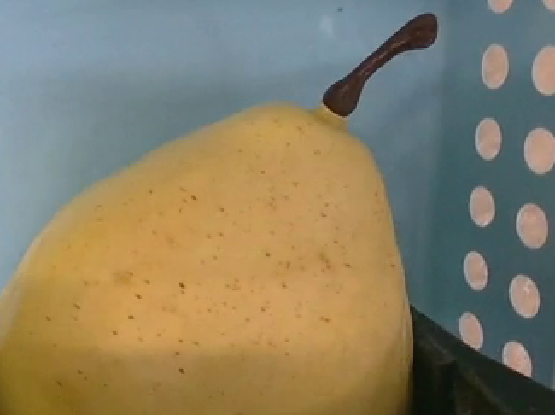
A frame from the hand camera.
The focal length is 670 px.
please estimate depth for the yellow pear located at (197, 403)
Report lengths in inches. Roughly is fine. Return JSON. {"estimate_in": 4}
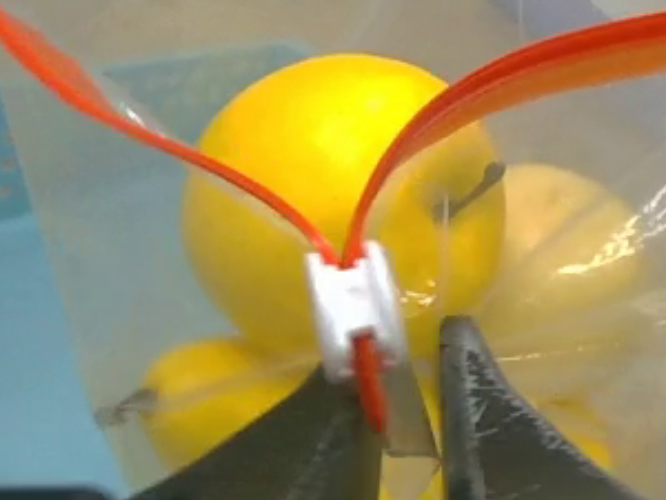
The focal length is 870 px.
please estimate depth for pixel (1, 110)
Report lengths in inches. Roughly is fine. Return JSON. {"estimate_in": 16}
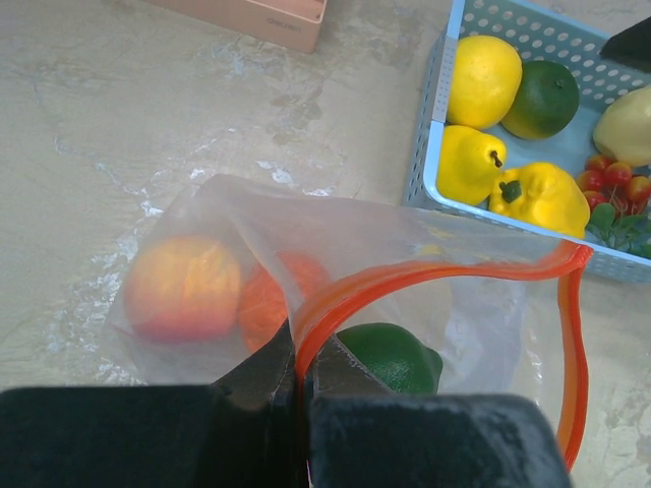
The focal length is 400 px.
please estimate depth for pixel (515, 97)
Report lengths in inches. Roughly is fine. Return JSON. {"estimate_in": 14}
